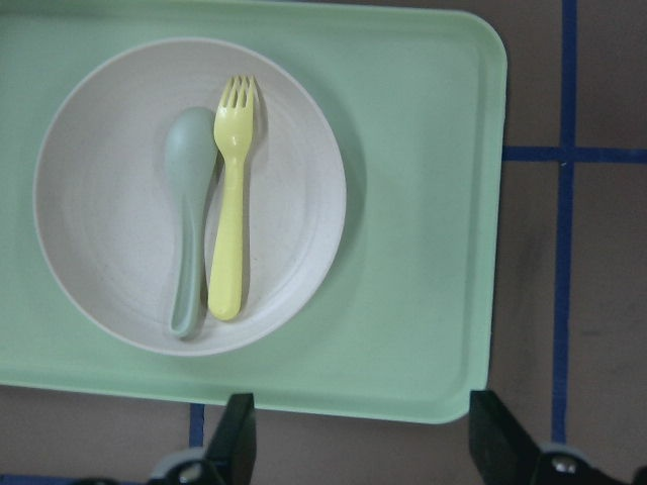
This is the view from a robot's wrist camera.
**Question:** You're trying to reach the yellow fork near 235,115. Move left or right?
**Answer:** Confirmed: left.

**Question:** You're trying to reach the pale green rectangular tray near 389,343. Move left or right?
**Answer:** Right, as far as I can tell.

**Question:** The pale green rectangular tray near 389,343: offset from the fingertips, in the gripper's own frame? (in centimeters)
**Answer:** You'd move 3.0 centimeters to the right, 2.5 centimeters down and 15.3 centimeters forward.

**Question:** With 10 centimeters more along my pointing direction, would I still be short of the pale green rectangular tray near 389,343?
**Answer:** yep

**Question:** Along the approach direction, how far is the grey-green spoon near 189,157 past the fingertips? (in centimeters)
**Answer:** I'd say 15.3 centimeters.

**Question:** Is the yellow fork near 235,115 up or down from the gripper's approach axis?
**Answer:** In the gripper frame, pointing straight at the yellow fork near 235,115 requires the gripper to move up.

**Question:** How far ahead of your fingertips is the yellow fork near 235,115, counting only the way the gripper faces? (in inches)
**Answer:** Looks like 6.0 inches.

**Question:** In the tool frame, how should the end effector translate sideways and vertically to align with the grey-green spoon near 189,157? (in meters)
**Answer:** To line the gripper up with the grey-green spoon near 189,157 in its own frame, it should move 0.101 meters to the left and 0.099 meters up.

